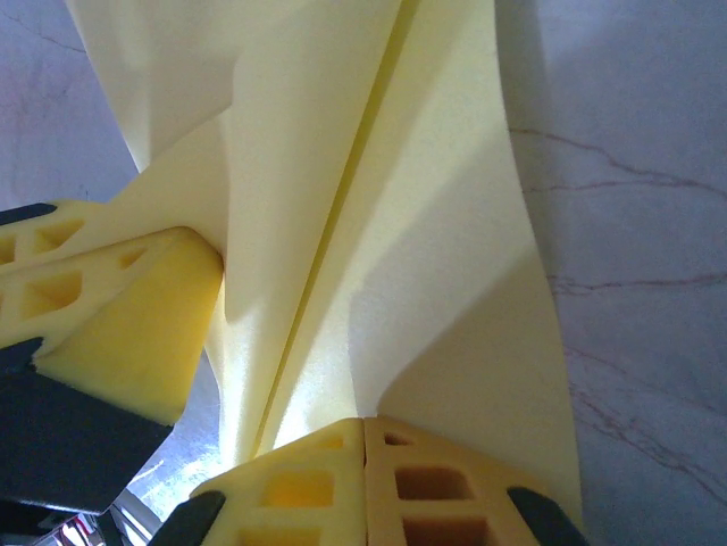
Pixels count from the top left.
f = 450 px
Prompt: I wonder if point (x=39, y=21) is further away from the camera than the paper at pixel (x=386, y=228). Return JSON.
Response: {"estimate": true}

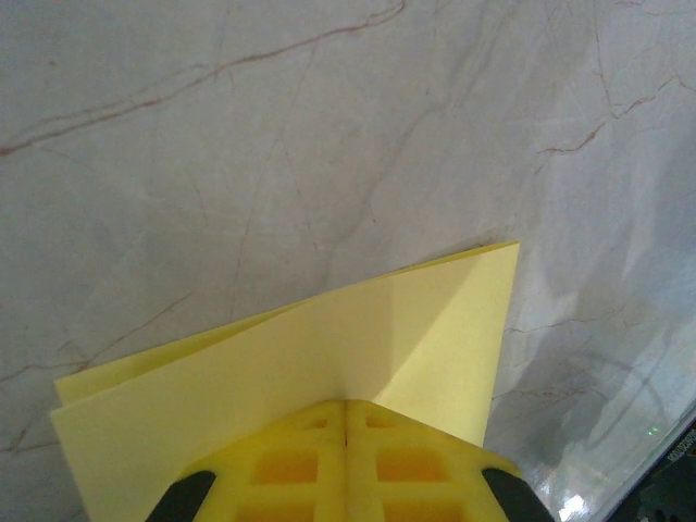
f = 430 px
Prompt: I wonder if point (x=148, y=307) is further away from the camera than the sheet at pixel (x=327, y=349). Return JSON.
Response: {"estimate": false}

